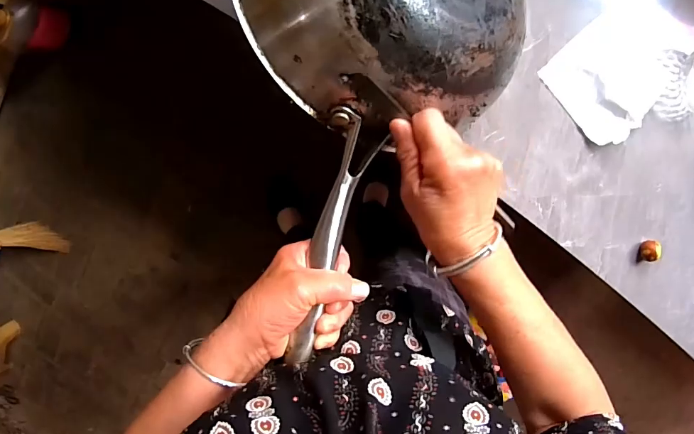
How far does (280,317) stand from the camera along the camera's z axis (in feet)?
1.041

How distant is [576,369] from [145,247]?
128.3 cm

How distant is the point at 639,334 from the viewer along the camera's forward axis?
4.818 ft

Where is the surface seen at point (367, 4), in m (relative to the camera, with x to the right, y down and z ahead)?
(0.013, -0.141, 0.269)

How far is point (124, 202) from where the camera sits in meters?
1.248

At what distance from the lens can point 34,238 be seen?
1199mm

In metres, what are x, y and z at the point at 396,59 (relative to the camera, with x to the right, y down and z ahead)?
(0.035, -0.110, 0.292)

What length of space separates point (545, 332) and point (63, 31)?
4.283 feet

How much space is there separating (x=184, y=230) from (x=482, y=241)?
3.690ft

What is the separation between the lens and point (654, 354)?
1495 millimetres

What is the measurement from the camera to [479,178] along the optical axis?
0.309 meters

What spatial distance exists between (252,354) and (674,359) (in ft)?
6.657

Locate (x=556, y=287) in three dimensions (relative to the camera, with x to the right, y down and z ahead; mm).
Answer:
(718, 247, 1381)

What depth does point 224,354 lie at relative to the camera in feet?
1.041

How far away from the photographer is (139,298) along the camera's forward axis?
1341mm

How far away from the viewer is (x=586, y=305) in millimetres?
1416

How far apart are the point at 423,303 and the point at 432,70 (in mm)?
213
